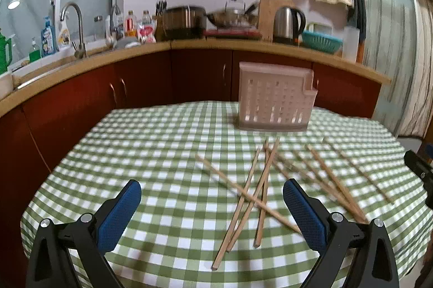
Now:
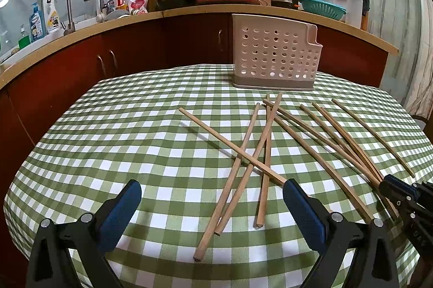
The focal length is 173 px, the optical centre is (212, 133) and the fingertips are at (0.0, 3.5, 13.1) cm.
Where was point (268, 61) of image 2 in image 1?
[269, 108]
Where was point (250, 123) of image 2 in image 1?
[251, 167]
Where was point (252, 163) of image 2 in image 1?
[253, 201]
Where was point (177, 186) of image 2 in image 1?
[197, 218]
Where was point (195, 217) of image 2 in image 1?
[212, 240]
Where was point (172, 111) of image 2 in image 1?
[187, 153]
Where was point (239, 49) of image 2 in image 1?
[244, 97]
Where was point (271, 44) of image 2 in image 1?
[272, 93]
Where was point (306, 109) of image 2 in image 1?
[299, 152]
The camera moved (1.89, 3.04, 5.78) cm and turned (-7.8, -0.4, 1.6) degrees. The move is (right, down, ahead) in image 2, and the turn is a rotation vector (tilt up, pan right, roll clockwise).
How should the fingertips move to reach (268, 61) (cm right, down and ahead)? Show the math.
In image 1: (269, 108)
Lens distortion: too large to triangulate
Estimated depth ≈ 29.1 cm
Right of the camera ≈ 10.5 cm
Down from the camera ≈ -13.5 cm
From the fingertips = (right, down, depth) - fingertips = (10.5, -13.5, 29.1) - (0.0, 3.5, 13.1) = (10.5, -17.0, 16.0) cm
Would closing now pinch that exact spot? no
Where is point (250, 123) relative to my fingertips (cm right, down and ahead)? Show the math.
In image 1: (251, 167)
Lens distortion: small
With the camera's turn undone = (251, 167) rotated by (7.8, 0.4, -1.6) degrees = (252, 142)
Disparity in y = 142 - 123 = 19 px
Pixels from centre = 142 - 133 = 9 px
Depth = (focal length · move down - pixels from centre · move ahead) / disparity = (173 · 3.04 - 9 · 5.78) / 19 = (525.92 - 52.02) / 19 = 473.9 / 19 = 24.9 cm
Right of the camera = (x - centre x) · depth / focal length = (250 - 212) · 24.9 / 173 = 5.5 cm
Down from the camera = (y - centre y) · depth / focal length = (123 - 133) · 24.9 / 173 = -1.4 cm
From the fingertips = (right, down, depth) - fingertips = (5.5, -1.4, 24.9) - (0.0, 3.5, 13.1) = (5.5, -4.9, 11.8) cm
Would closing now pinch that exact spot? no
